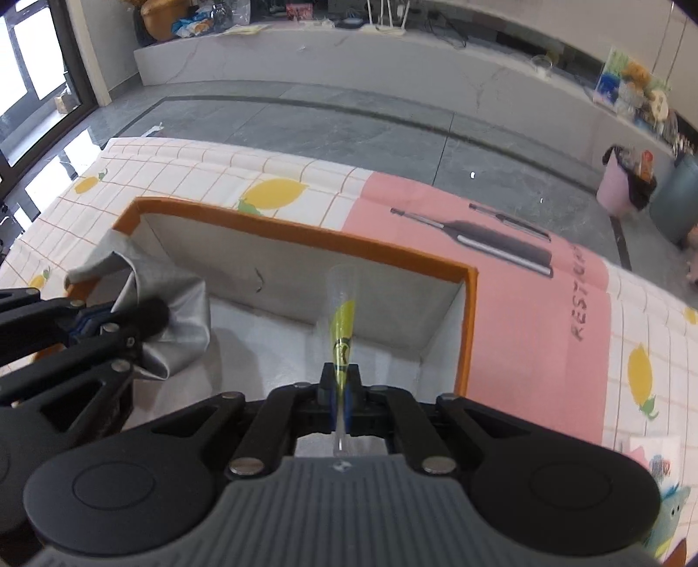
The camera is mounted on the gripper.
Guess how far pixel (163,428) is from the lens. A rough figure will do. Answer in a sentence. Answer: Measured from the camera, pixel (163,428) is 67 mm away.
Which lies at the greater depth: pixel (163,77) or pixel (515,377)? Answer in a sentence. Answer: Between pixel (163,77) and pixel (515,377), the object deeper in the scene is pixel (163,77).
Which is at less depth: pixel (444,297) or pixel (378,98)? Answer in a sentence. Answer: In this photo, of pixel (444,297) and pixel (378,98), the one closer to the camera is pixel (444,297).
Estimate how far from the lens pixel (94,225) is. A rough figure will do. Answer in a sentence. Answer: Seen from the camera, pixel (94,225) lies at a depth of 317 mm.
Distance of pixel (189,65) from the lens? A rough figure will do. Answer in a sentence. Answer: In this image, the depth of pixel (189,65) is roughly 1383 mm.
